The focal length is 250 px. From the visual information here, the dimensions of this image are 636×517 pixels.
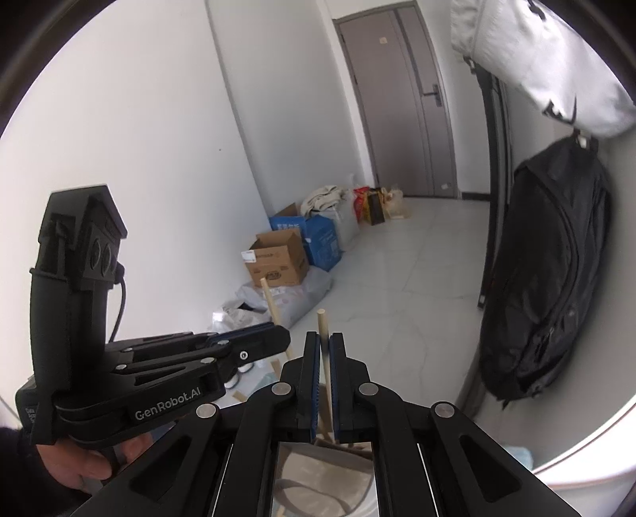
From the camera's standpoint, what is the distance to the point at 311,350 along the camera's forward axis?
4.05 inches

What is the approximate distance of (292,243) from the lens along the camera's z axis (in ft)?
3.673

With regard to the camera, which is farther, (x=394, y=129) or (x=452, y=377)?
(x=394, y=129)

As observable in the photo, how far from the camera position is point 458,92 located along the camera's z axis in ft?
4.570

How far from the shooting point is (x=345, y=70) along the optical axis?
1701mm

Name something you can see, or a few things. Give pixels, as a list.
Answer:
- holder (318, 473)

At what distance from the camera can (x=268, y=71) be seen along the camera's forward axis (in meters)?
1.112

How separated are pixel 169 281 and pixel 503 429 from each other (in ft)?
4.382

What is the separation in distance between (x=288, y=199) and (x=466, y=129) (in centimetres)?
163.0

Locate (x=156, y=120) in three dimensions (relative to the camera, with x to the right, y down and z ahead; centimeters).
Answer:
(-70.5, -64.7, 68.5)

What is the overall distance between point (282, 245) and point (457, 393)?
982 millimetres

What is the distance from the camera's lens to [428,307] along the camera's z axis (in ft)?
3.339

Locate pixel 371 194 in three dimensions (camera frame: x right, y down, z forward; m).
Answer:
(0.344, -0.607, 1.756)

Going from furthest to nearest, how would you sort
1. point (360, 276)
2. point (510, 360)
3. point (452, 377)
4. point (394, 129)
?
point (394, 129) > point (360, 276) > point (452, 377) > point (510, 360)

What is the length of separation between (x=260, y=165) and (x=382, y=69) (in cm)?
156.4

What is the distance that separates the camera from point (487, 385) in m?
0.378

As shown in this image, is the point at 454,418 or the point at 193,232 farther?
the point at 193,232

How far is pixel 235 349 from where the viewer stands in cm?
12.6
